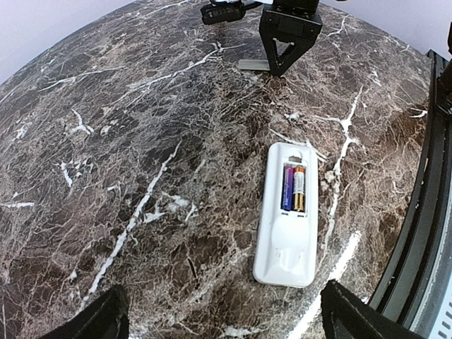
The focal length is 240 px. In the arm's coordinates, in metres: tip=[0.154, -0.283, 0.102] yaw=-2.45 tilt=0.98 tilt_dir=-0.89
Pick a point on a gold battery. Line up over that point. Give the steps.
Gold battery: at (300, 171)
Going straight down, the gripper lands at: (223, 302)
Error right in the picture: about 0.070 m
Error up in the picture: about 0.107 m
Picture right, in the arm's axes = (cos(yaw), sin(yaw)) = (cos(-2.45), sin(-2.45)) = (-0.770, -0.638)
Picture up, in the arm's axes = (-sin(yaw), cos(yaw)) = (0.638, -0.770)
Move = error right * picture right + error up * picture up = 0.070 * (-0.770, -0.638) + 0.107 * (0.638, -0.770) = (0.014, -0.127) m
Goal = tip + move = (0.154, -0.283) + (0.014, -0.127) = (0.168, -0.410) m
Length of the move = sqrt(0.014^2 + (-0.127)^2) = 0.128 m
Lined up already (within 0.02 m)? 0.128 >= 0.02, so no
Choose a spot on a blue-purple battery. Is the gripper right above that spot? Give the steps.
Blue-purple battery: at (287, 183)
Going straight down, the gripper lands at: (223, 302)
Error right in the picture: about 0.056 m
Error up in the picture: about 0.095 m
Picture right, in the arm's axes = (cos(yaw), sin(yaw)) = (cos(-2.45), sin(-2.45)) = (-0.770, -0.638)
Picture up, in the arm's axes = (-sin(yaw), cos(yaw)) = (0.638, -0.770)
Move = error right * picture right + error up * picture up = 0.056 * (-0.770, -0.638) + 0.095 * (0.638, -0.770) = (0.017, -0.109) m
Goal = tip + move = (0.154, -0.283) + (0.017, -0.109) = (0.171, -0.392) m
Length of the move = sqrt(0.017^2 + (-0.109)^2) = 0.110 m
Lined up (within 0.02 m)? 0.110 >= 0.02, so no
